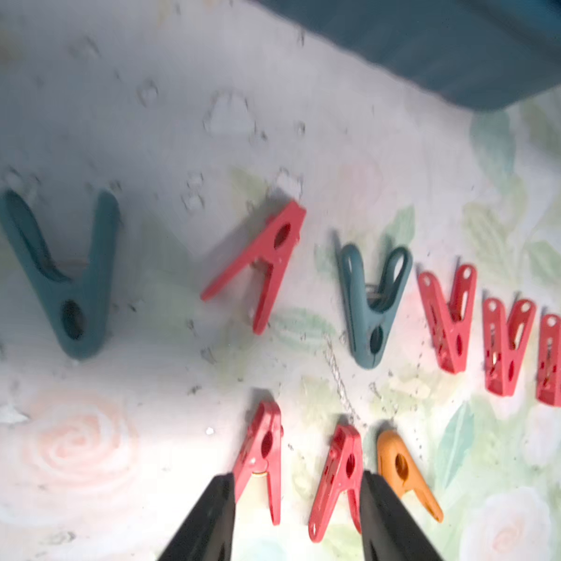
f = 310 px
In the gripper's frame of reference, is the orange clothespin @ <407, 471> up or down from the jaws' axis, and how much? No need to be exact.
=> 7 cm down
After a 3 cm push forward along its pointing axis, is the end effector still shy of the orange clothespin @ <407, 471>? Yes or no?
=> Yes
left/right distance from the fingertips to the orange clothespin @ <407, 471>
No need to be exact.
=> 6 cm right
